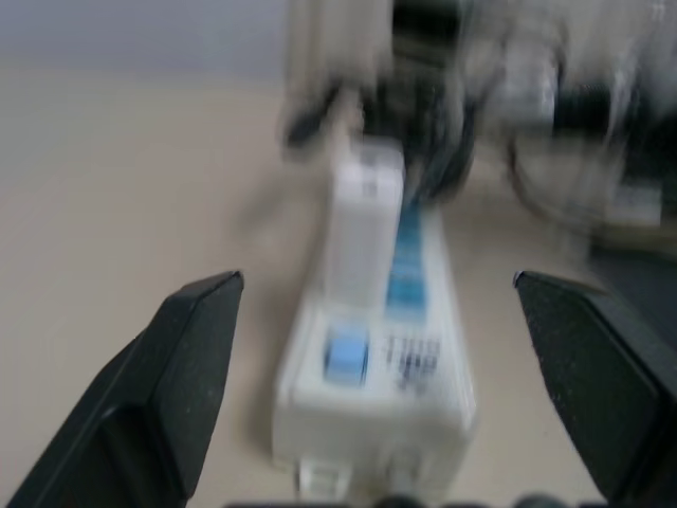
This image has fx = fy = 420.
Q: How far off is the point at (552, 314) from whoever took this picture?
1: 13.4 centimetres 2: 8.5 centimetres 3: 5.3 centimetres 4: 21.3 centimetres
A: 2
Q: Need depth of the point at (369, 86) from the camera.
1: 3.7 centimetres 2: 12.7 centimetres 3: 6.9 centimetres 4: 23.3 centimetres
A: 4
Q: How far is the point at (364, 361) from me, looking through this camera?
1: 5.0 centimetres 2: 7.9 centimetres 3: 12.5 centimetres 4: 3.1 centimetres
A: 3
Q: Distance between the point at (609, 454) and the point at (579, 393) please
1: 1.1 centimetres 2: 2.2 centimetres
A: 1
Q: the depth at the point at (579, 393)?
1: 7.6 centimetres 2: 5.2 centimetres 3: 11.0 centimetres
A: 1
Q: Find the depth of the point at (560, 376).
1: 8.1 centimetres 2: 15.7 centimetres
A: 1
Q: Give me the range from the camera to the point at (609, 454).
1: 4.1 centimetres 2: 6.8 centimetres 3: 11.2 centimetres
A: 2
